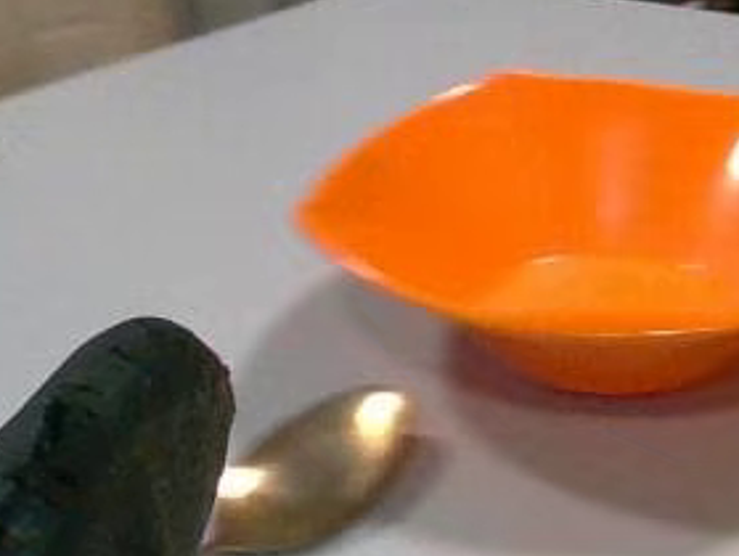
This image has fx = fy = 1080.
Q1. Which of the spot at column 221, row 469 and the bowl @ column 613, row 226 is the camera farther from?
A1. The bowl @ column 613, row 226.

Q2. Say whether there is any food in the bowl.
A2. No, the bowl looks empty.

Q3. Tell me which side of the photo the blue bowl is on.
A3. The right, but it's orange.

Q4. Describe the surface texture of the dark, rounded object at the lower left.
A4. It looks rough and uneven, with small dark creases or scuffs.

Q5. How far apart, point to point, are the spot at column 210, row 472 and the spot at column 221, row 469?
A5. ~0.003 m.

Q6. Based on this photo, what's the distance between the spot at column 689, row 451 and the bowl @ column 613, row 226?
A6. ~0.120 m.

